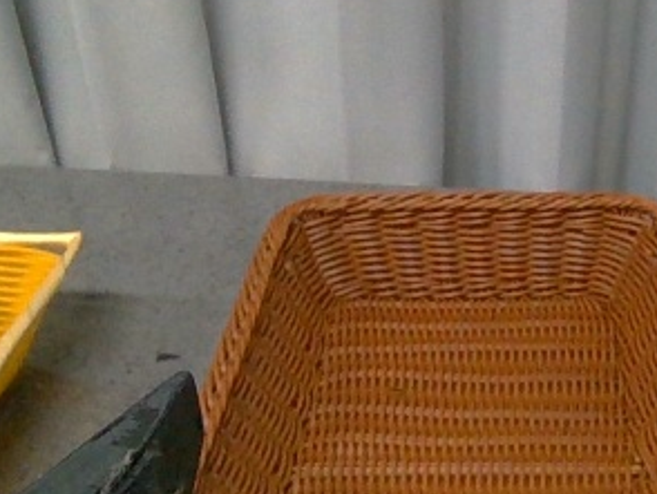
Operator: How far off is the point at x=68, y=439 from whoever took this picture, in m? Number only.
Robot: 0.502
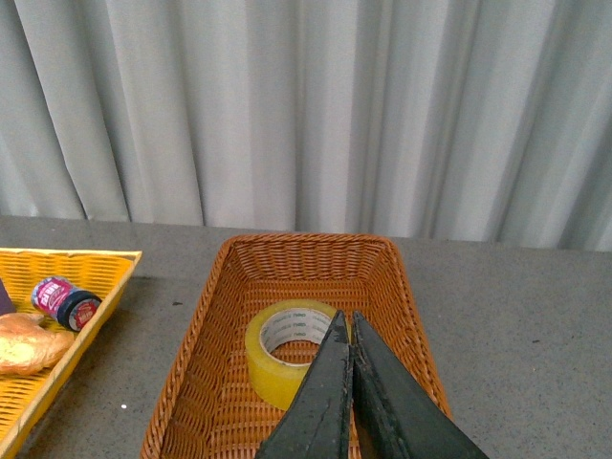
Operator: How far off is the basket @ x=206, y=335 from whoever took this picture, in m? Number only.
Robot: 0.402
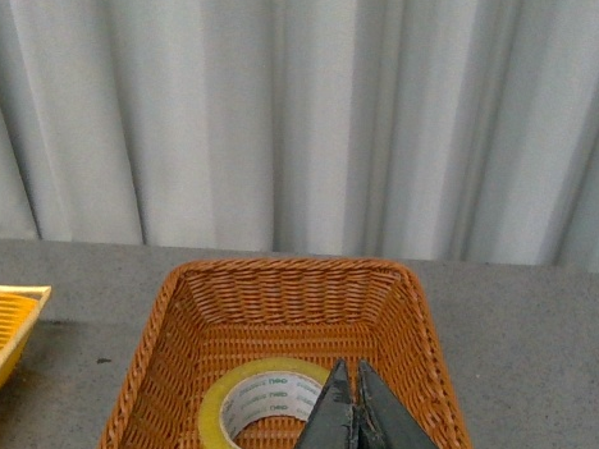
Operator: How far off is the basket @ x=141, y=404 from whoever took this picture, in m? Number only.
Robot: 0.363
